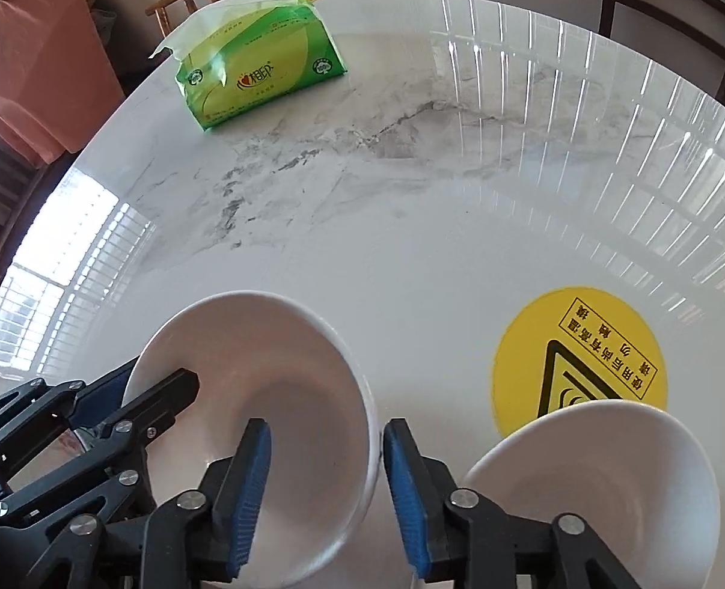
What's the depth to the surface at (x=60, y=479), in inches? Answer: 3.1 in
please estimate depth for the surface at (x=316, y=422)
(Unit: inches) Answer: 5.9 in
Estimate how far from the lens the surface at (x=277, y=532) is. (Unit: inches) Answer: 5.2 in
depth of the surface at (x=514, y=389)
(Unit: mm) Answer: 158 mm
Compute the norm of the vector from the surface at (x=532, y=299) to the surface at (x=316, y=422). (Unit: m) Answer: 0.120 m
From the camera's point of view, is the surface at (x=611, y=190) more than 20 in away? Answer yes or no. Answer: no
